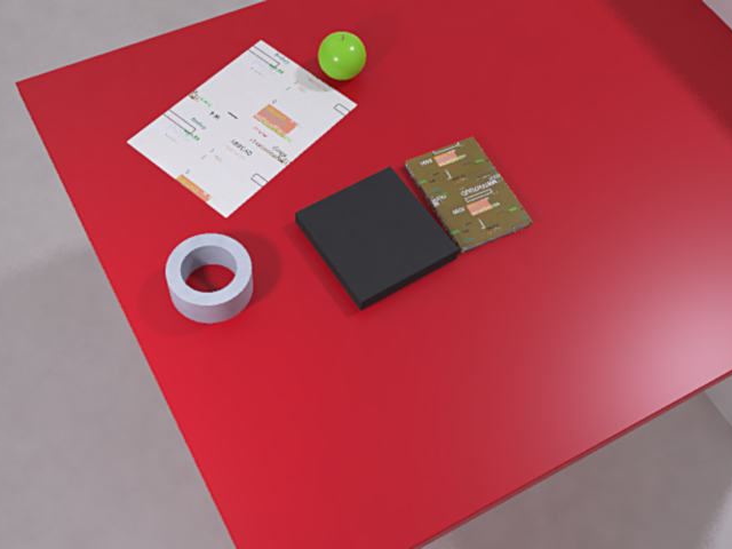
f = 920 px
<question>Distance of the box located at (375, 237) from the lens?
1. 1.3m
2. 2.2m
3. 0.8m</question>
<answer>1</answer>
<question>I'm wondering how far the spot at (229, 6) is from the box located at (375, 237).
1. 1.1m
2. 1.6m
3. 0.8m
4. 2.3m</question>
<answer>2</answer>
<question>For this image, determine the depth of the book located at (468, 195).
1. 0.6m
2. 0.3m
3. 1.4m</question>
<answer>3</answer>
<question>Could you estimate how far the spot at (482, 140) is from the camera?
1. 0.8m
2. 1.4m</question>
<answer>2</answer>
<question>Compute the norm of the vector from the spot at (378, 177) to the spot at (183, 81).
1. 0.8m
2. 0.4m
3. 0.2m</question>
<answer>2</answer>
